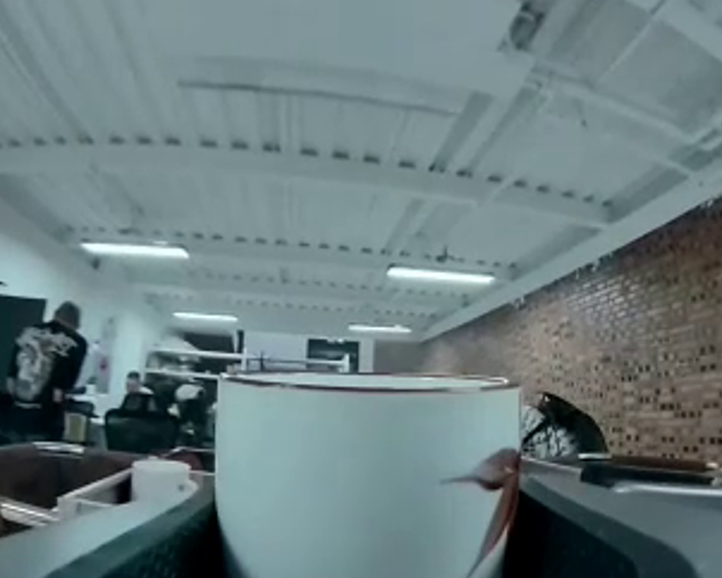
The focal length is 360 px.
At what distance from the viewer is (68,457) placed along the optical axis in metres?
0.60

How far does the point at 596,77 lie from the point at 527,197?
1357 millimetres

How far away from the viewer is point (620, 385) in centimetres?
272.6

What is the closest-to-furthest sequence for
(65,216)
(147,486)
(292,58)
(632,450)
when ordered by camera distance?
(147,486)
(292,58)
(632,450)
(65,216)

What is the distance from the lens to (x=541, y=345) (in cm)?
396.6

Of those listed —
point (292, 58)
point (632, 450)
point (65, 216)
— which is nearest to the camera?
point (292, 58)

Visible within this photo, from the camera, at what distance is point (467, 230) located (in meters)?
3.75

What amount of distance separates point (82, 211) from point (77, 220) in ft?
1.18

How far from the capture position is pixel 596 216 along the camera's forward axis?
305.3 cm

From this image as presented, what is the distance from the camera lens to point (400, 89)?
167.2 centimetres

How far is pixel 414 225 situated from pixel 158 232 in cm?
298.8

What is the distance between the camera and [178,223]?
3.85 meters

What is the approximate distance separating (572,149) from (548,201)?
694 millimetres

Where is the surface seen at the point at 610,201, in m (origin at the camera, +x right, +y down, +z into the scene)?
(2.359, -0.848, 2.966)

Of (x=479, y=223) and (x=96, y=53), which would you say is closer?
(x=96, y=53)

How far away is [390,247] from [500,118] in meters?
2.34

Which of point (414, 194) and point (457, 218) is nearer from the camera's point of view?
point (414, 194)

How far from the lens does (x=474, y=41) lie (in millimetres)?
1320

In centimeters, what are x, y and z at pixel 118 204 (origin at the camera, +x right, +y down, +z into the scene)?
(-249.9, -88.8, 330.8)

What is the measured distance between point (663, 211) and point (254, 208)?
3.72 metres

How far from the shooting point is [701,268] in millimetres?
2063

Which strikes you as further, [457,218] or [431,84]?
[457,218]

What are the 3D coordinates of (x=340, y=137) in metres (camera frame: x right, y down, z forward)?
(-0.147, -1.077, 2.454)
